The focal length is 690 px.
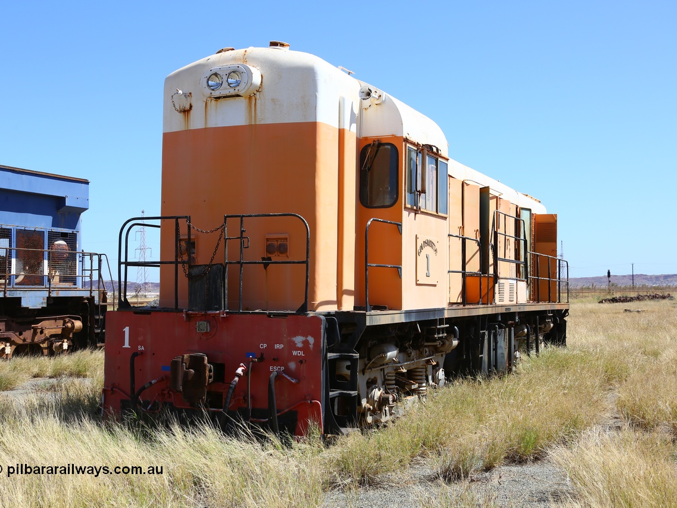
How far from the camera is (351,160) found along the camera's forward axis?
312 inches

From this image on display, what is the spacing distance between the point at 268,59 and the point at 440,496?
16.0 ft

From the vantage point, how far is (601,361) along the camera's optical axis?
12505 millimetres

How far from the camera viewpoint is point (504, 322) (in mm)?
12504

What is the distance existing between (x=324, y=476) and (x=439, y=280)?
399cm

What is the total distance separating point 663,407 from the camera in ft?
26.6

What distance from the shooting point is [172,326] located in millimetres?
7343

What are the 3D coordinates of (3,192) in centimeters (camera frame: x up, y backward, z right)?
(144, -1608, -778)

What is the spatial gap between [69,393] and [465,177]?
712 cm

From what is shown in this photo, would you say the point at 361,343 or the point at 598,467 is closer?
the point at 598,467

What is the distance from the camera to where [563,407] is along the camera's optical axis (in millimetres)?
7959

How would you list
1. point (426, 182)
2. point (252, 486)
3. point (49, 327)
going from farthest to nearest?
point (49, 327) > point (426, 182) > point (252, 486)

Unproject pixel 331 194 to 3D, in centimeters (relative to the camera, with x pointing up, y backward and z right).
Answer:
(66, -759, -7)

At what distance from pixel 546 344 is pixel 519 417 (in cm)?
892

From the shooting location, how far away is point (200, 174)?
25.8ft

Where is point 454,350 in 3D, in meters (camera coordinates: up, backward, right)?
(-1.49, -10.66, 1.80)

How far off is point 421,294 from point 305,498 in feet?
12.6

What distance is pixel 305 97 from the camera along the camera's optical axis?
24.4 ft

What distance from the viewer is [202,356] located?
6.88 meters

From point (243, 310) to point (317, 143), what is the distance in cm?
194

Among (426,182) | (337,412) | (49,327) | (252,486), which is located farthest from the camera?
(49,327)

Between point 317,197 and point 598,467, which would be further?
point 317,197

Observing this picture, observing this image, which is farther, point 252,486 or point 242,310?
point 242,310
